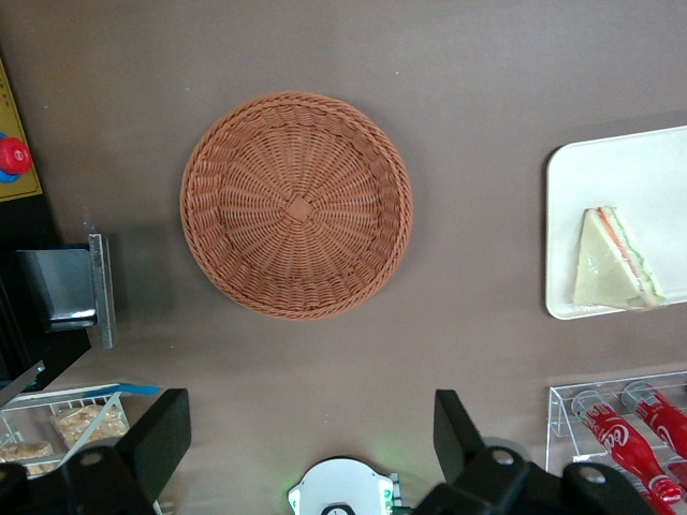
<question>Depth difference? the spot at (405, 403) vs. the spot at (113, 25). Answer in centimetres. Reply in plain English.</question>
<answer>It's 19.4 centimetres farther away.</answer>
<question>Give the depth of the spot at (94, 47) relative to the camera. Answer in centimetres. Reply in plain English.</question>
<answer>50.7 centimetres from the camera.</answer>
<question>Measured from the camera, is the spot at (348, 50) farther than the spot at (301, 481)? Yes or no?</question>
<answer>no</answer>
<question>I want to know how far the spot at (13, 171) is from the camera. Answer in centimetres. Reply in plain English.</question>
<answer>47.8 centimetres, roughly.</answer>
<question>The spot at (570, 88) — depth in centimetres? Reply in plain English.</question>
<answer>53.7 centimetres from the camera.</answer>
